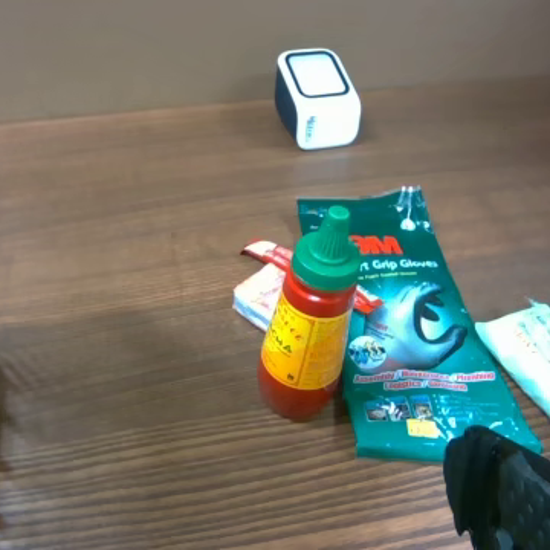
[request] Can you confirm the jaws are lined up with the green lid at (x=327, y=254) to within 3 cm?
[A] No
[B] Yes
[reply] A
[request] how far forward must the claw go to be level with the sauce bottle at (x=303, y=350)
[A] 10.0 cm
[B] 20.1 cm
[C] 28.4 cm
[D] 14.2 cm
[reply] B
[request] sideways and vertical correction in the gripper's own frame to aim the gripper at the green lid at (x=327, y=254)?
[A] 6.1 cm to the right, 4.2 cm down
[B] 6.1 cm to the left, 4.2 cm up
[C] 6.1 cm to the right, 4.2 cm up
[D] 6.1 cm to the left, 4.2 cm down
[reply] A
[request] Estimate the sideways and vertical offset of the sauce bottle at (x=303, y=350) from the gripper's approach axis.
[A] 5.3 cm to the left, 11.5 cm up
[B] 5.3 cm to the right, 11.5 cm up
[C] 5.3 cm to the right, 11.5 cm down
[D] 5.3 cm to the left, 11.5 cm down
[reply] C
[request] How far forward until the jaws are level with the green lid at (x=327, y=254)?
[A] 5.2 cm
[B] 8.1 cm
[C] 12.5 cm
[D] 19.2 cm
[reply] D
